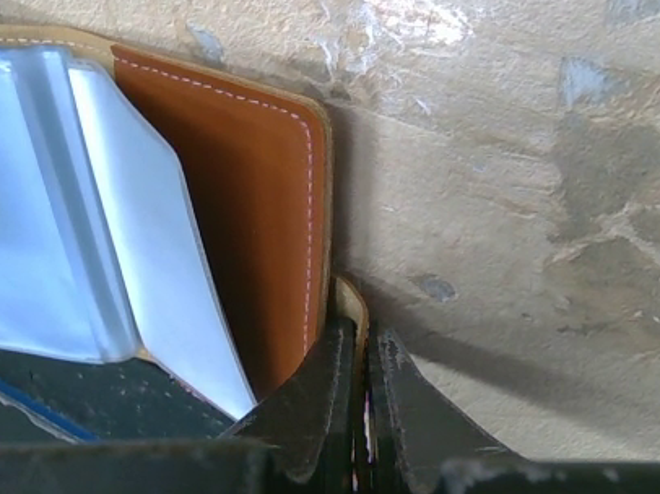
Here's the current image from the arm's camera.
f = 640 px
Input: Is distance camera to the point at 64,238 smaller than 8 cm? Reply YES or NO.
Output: NO
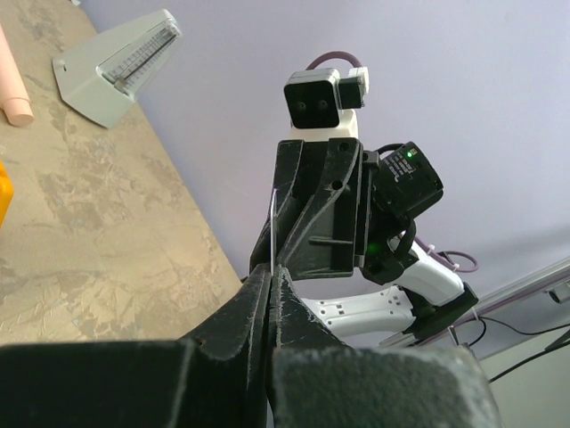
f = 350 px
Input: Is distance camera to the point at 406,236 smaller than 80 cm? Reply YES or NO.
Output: YES
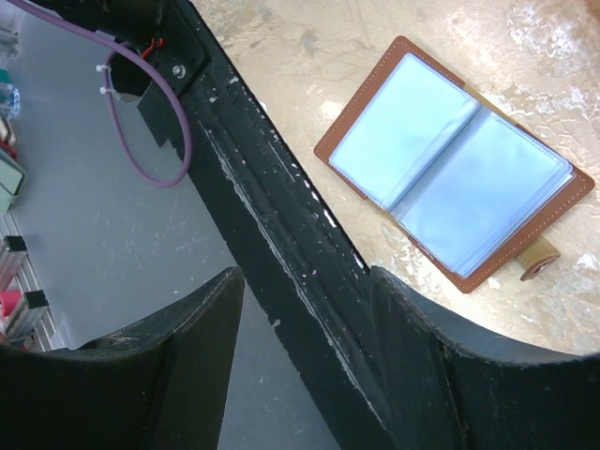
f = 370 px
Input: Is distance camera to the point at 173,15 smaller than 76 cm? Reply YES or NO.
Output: YES
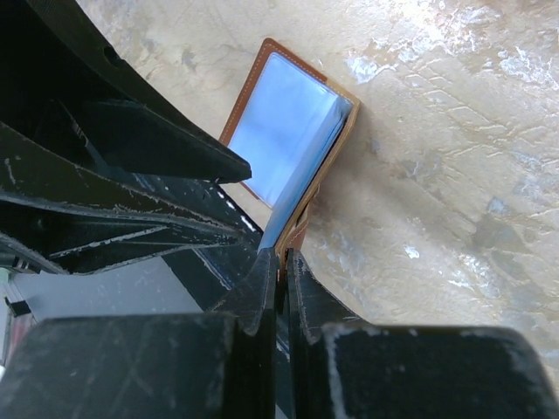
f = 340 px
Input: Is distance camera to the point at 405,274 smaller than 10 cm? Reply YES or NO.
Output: NO
